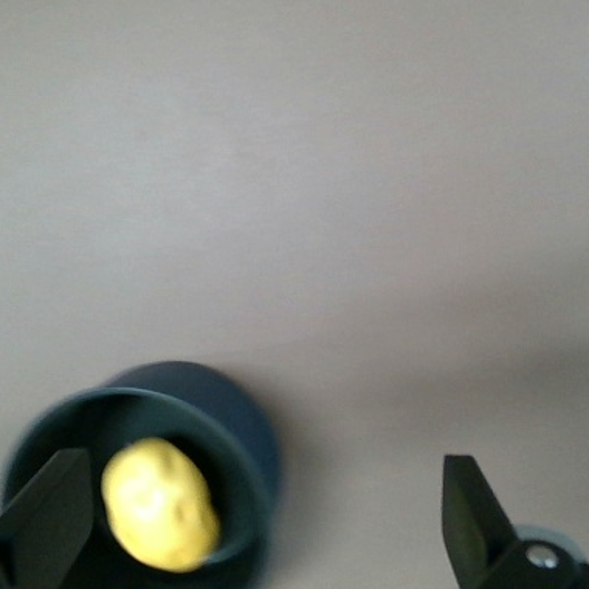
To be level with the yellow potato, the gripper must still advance 0.20 meters.
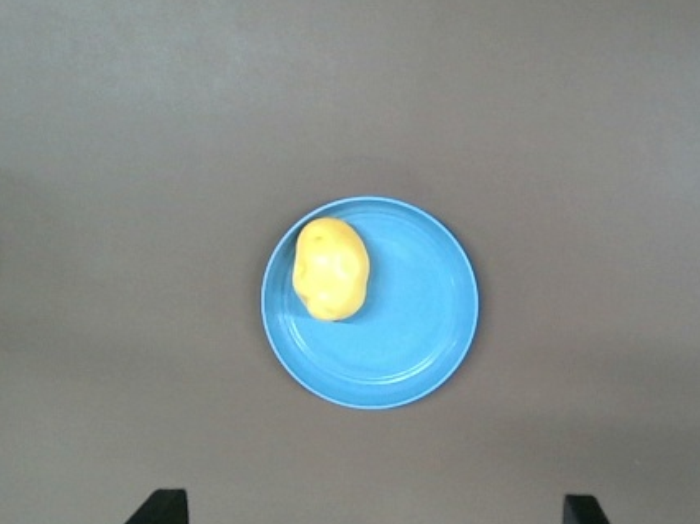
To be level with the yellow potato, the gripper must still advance 0.39 meters.
